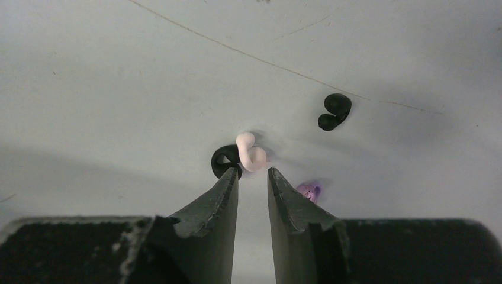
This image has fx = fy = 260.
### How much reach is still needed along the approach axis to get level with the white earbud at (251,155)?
That'd be 2.1 centimetres.

